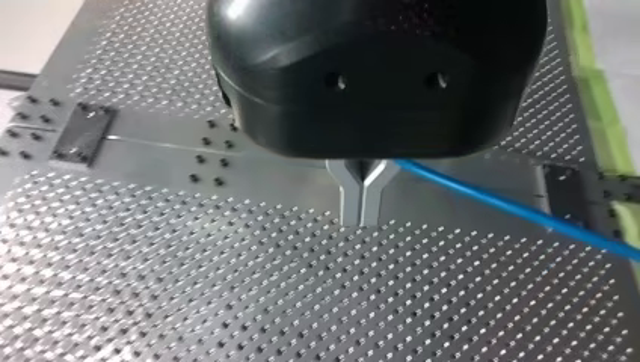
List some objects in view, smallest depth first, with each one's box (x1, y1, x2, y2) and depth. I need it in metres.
black rectangular bracket: [50, 103, 116, 169], 0.580 m
green tape: [562, 0, 640, 247], 0.659 m

